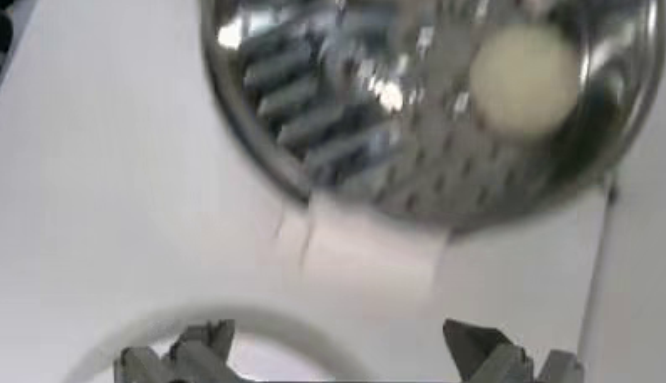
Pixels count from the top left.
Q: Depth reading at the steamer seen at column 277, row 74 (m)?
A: 0.381 m
